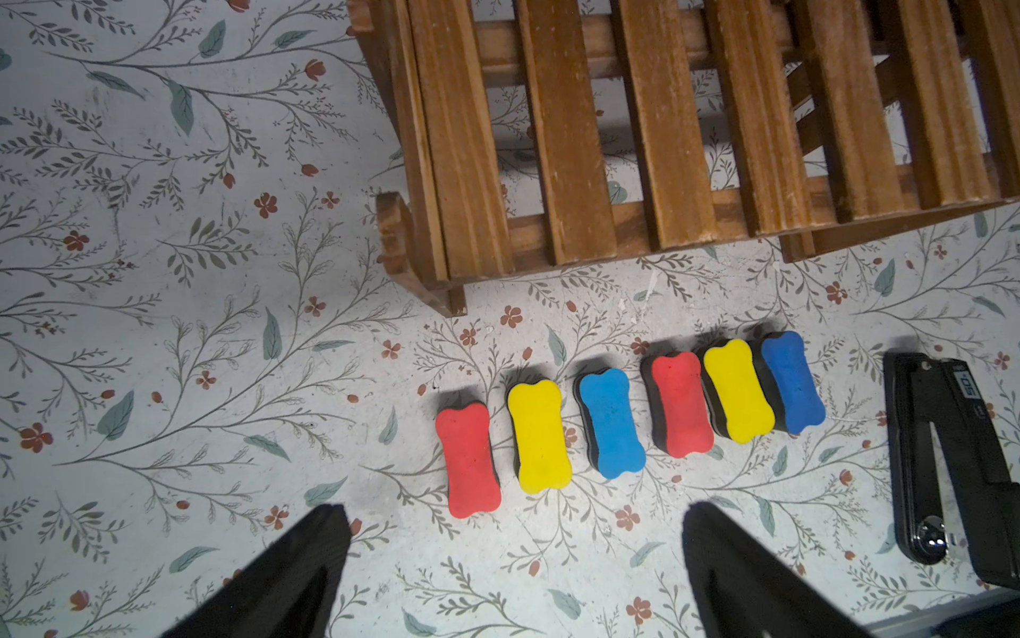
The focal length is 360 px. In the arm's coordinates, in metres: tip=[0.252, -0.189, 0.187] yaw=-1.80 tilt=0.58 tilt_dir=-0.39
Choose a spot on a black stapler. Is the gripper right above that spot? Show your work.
Black stapler: at (933, 395)
Spot straight below the gripper: (486, 422)
Gap right in the image ≈ 0.344 m
Gap up in the image ≈ 0.013 m
Image right, in the arm's axes = (cos(yaw), sin(yaw)) = (cos(-1.80), sin(-1.80)) = (-0.227, -0.974)
Image up, in the arm's axes = (-sin(yaw), cos(yaw)) = (0.974, -0.227)
Move = gap right × image right + gap up × image up = 0.344 × (-0.227, -0.974) + 0.013 × (0.974, -0.227) = (-0.065, -0.338) m
New position = tip + move = (0.252, -0.189) + (-0.065, -0.338) = (0.187, -0.527) m
Length of the move = √((-0.065)² + (-0.338)²) = 0.344 m
Lined up (within 0.02 m)? 0.344 ≥ 0.02, so no
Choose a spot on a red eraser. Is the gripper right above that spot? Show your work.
Red eraser: at (462, 426)
Spot straight below the gripper: (486, 422)
Gap right in the image ≈ -0.017 m
Gap up in the image ≈ -0.002 m
Image right, in the arm's axes = (cos(yaw), sin(yaw)) = (cos(-1.80), sin(-1.80)) = (-0.227, -0.974)
Image up, in the arm's axes = (-sin(yaw), cos(yaw)) = (0.974, -0.227)
Move = gap right × image right + gap up × image up = -0.017 × (-0.227, -0.974) + (-0.002) × (0.974, -0.227) = (0.002, 0.017) m
New position = tip + move = (0.252, -0.189) + (0.002, 0.017) = (0.254, -0.172) m
Length of the move = √(0.002² + 0.017²) = 0.017 m
Lined up (within 0.02 m)? 0.017 < 0.02, so yes
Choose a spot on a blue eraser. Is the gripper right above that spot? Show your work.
Blue eraser: at (614, 446)
Spot straight below the gripper: (486, 422)
Gap right in the image ≈ 0.090 m
Gap up in the image ≈ -0.017 m
Image right, in the arm's axes = (cos(yaw), sin(yaw)) = (cos(-1.80), sin(-1.80)) = (-0.227, -0.974)
Image up, in the arm's axes = (-sin(yaw), cos(yaw)) = (0.974, -0.227)
Move = gap right × image right + gap up × image up = 0.090 × (-0.227, -0.974) + (-0.017) × (0.974, -0.227) = (-0.037, -0.084) m
New position = tip + move = (0.252, -0.189) + (-0.037, -0.084) = (0.215, -0.273) m
Length of the move = √((-0.037)² + (-0.084)²) = 0.092 m
Lined up (within 0.02 m)? 0.092 ≥ 0.02, so no
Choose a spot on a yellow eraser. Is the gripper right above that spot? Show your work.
Yellow eraser: at (543, 468)
Spot straight below the gripper: (486, 422)
Gap right in the image ≈ 0.040 m
Gap up in the image ≈ -0.030 m
Image right, in the arm's axes = (cos(yaw), sin(yaw)) = (cos(-1.80), sin(-1.80)) = (-0.227, -0.974)
Image up, in the arm's axes = (-sin(yaw), cos(yaw)) = (0.974, -0.227)
Move = gap right × image right + gap up × image up = 0.040 × (-0.227, -0.974) + (-0.030) × (0.974, -0.227) = (-0.038, -0.032) m
New position = tip + move = (0.252, -0.189) + (-0.038, -0.032) = (0.214, -0.221) m
Length of the move = √((-0.038)² + (-0.032)²) = 0.050 m
Lined up (within 0.02 m)? 0.050 ≥ 0.02, so no
